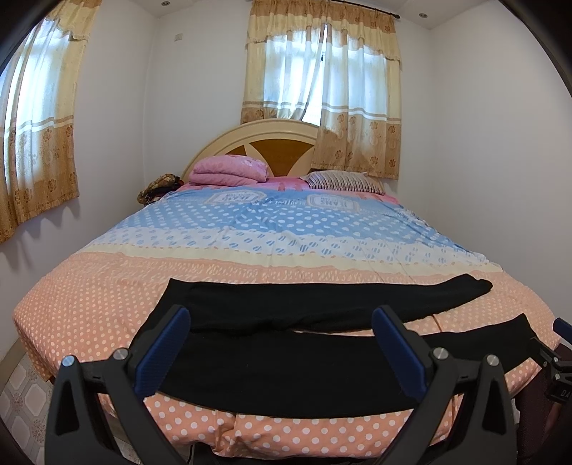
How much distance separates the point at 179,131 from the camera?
181.0cm

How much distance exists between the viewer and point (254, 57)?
1461 millimetres

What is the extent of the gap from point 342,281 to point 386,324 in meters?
0.44

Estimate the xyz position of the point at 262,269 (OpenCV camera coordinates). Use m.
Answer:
(-0.043, 0.064, 0.566)

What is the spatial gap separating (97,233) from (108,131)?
89.0 centimetres

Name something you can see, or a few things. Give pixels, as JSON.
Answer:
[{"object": "bed", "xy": [89, 286]}]

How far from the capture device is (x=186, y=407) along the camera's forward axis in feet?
0.74

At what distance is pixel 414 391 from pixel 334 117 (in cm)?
203.0

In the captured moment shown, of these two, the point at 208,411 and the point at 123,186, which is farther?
the point at 123,186

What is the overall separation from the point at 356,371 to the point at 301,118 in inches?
77.62

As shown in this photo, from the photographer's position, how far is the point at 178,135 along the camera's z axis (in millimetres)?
1823

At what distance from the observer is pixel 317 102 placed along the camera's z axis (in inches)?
65.03

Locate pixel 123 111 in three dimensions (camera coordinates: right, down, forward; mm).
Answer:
(-1463, -1246, 1376)

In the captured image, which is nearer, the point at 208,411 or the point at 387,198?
the point at 208,411

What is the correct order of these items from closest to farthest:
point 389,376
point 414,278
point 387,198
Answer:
point 389,376 → point 414,278 → point 387,198

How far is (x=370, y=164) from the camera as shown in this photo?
1.82 metres

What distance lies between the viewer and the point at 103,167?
4.363 ft

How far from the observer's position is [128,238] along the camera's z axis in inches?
26.99
